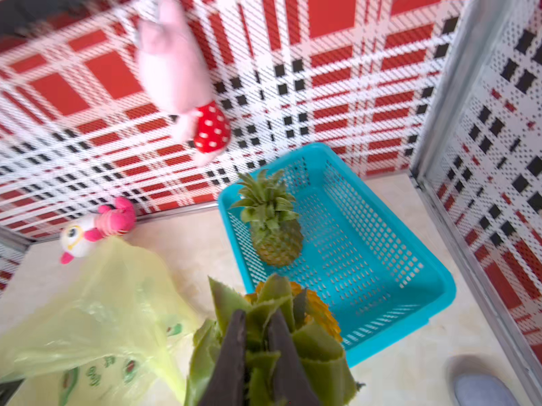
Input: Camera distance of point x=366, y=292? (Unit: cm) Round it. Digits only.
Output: 43
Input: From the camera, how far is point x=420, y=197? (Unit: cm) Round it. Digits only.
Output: 51
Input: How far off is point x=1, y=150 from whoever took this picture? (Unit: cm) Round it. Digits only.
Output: 46
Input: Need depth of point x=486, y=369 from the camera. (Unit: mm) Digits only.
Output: 345
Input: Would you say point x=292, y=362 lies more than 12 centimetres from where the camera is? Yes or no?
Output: No
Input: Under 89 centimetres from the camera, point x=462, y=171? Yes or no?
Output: Yes
